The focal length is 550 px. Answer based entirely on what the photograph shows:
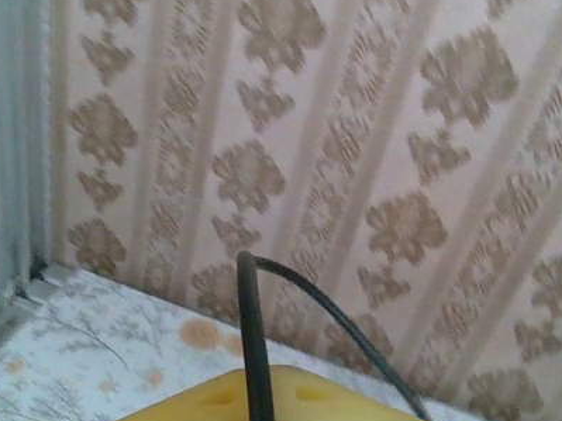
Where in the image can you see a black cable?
[252,335]

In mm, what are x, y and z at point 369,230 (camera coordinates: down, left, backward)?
(17, -76, -476)

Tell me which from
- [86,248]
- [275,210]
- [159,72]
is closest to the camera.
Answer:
[159,72]

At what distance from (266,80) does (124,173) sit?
172 mm

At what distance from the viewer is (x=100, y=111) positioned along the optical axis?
486 mm

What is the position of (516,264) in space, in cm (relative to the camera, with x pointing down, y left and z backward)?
(4.3, -19.2, -45.6)

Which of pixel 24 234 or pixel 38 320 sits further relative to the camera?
pixel 24 234

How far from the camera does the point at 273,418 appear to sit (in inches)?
2.88

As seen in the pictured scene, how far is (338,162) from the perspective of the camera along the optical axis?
1.485 ft

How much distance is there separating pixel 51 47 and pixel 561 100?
16.06 inches

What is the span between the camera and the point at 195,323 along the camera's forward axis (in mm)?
539

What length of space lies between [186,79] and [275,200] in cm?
12.9

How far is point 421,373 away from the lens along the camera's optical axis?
0.537 m

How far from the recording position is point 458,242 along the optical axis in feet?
1.512

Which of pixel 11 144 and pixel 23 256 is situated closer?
pixel 11 144

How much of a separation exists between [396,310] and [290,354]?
11.0 centimetres

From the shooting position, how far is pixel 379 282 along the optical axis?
49.9cm

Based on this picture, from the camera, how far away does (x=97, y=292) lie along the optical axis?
1.778 ft
